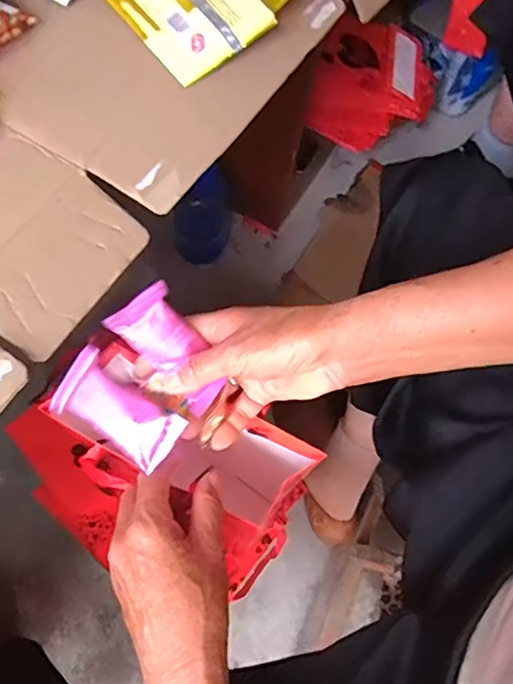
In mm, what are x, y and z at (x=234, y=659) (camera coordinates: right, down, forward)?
(-28, 404, 701)

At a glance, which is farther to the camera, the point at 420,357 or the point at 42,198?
the point at 42,198

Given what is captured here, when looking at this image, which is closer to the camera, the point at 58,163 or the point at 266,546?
the point at 58,163

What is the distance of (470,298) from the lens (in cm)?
31.4

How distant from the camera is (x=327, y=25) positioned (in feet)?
1.740

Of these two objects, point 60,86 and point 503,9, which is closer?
point 60,86

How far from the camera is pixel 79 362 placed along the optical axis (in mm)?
387

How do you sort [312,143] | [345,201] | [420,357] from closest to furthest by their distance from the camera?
[420,357]
[312,143]
[345,201]

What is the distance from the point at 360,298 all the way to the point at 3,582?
0.638 meters

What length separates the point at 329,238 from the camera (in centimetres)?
98.7

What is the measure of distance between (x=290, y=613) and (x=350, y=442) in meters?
0.257

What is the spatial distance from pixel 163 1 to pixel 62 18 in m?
0.093

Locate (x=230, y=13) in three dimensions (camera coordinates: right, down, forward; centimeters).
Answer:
(-2.3, -28.9, 47.1)

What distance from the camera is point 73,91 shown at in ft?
1.475

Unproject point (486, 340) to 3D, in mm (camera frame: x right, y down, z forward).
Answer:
(133, -1, 321)

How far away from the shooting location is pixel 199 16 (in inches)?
18.51

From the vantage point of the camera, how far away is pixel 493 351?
0.328 metres

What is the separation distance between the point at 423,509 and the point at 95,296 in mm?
303

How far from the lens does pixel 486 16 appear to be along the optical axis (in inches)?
29.24

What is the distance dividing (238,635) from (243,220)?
25.90 inches

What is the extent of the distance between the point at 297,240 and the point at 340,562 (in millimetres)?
538

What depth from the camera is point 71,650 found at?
2.243ft

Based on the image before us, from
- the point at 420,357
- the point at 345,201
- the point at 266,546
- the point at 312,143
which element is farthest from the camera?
the point at 345,201
